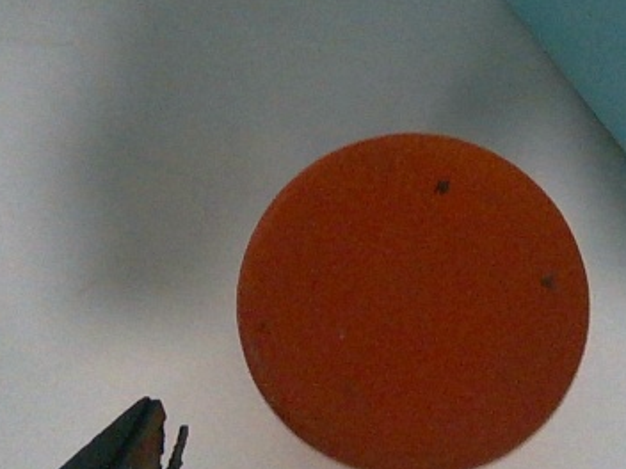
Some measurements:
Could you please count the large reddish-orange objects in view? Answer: Just one.
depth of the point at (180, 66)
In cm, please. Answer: Around 17.8cm.
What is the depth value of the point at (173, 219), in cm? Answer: The camera is 17.1cm from the point at (173, 219).
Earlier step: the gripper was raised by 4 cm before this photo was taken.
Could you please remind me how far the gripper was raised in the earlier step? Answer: The gripper was raised by 4 cm.
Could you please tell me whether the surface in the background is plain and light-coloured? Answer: Yes, the background surface is plain and light-coloured.
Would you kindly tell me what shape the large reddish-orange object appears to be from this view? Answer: Round, like a circle.
